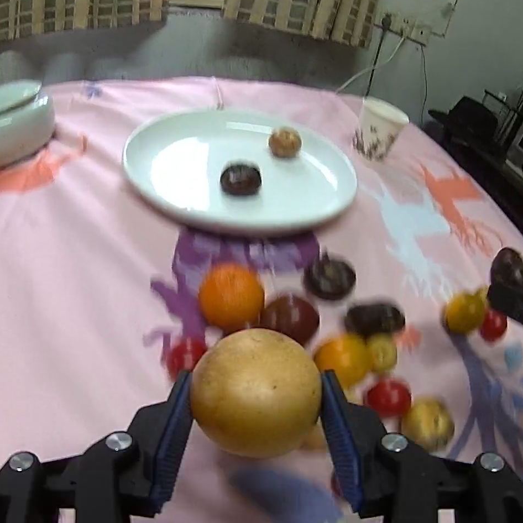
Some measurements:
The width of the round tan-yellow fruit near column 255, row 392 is 41 mm.
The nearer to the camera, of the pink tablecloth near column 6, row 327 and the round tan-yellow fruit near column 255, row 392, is the round tan-yellow fruit.
